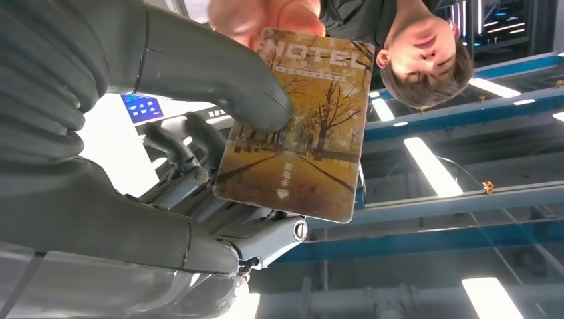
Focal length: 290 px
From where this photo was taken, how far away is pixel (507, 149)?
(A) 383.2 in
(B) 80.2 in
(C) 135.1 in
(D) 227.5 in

C

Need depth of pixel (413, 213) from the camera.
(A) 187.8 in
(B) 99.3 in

B

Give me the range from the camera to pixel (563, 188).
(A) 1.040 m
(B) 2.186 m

B

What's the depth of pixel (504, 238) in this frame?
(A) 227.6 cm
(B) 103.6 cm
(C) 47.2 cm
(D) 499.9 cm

A

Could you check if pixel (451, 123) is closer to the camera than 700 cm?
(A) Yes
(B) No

A

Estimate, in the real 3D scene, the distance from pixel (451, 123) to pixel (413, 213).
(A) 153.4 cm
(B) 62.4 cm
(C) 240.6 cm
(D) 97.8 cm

C

